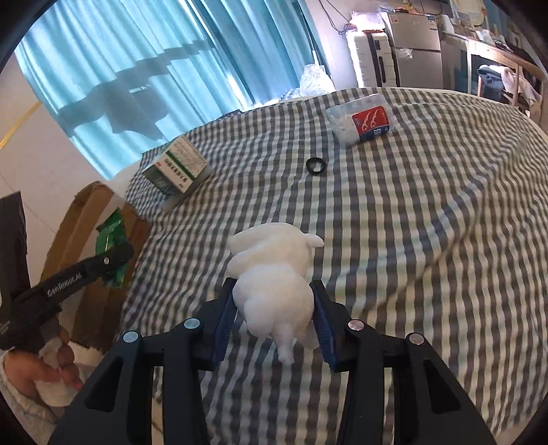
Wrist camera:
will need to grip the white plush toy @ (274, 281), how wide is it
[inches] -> Just about 1.5in.
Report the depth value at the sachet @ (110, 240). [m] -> Estimated at 0.163m.
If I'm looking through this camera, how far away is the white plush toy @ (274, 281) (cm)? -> The depth is 9.6cm.
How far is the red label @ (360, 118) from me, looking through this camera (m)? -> Depth: 0.229m.
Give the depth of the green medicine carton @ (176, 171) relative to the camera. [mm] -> 310mm, roughly.
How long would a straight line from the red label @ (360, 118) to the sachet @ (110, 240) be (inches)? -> My estimate is 12.6in.
